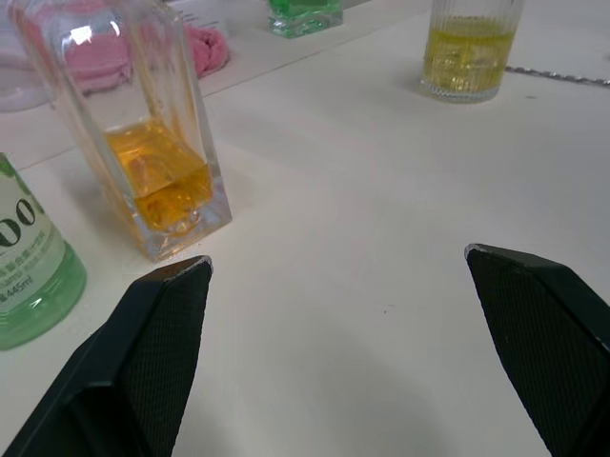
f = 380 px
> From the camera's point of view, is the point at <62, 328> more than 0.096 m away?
Yes.
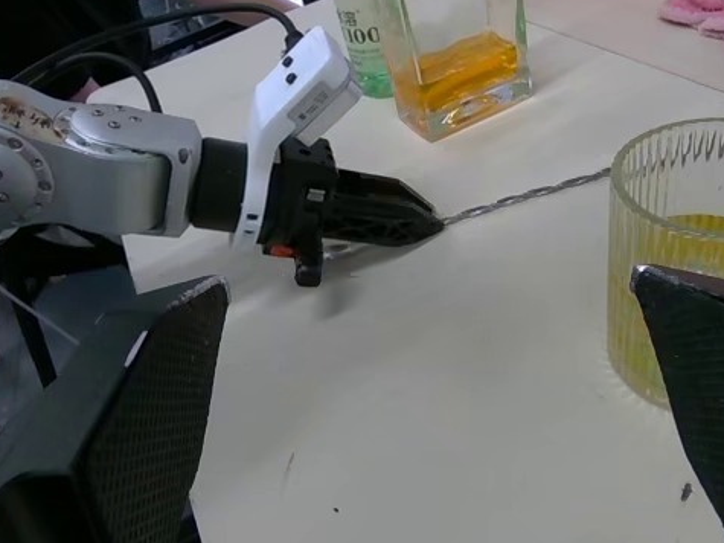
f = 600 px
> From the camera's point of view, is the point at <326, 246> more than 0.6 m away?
No.
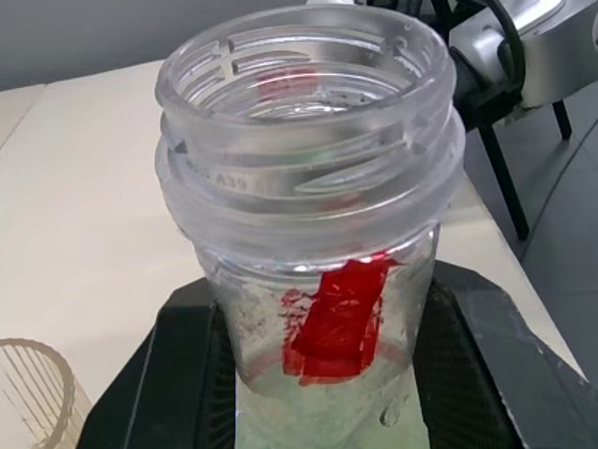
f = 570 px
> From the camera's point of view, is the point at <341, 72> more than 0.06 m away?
Yes.
